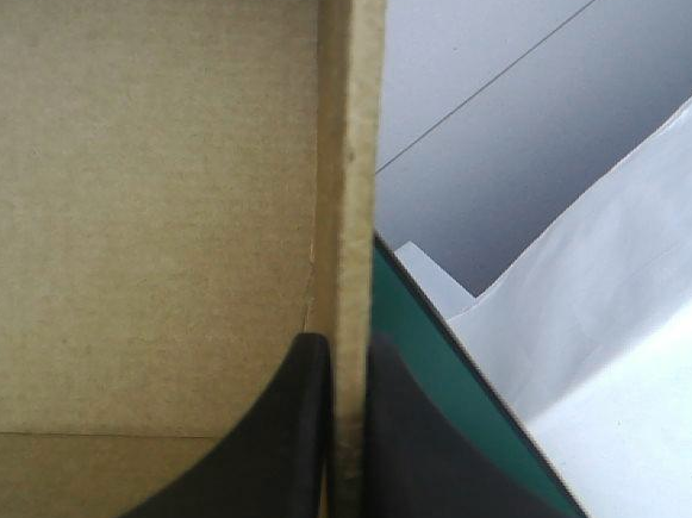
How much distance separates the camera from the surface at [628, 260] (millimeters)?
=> 368 mm.
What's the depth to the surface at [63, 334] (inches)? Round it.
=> 7 in.
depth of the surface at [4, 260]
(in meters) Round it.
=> 0.18 m.
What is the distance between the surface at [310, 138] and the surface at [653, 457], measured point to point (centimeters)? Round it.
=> 26 cm.
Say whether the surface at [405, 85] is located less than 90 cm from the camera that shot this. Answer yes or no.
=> Yes.
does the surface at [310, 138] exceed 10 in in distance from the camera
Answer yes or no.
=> No.
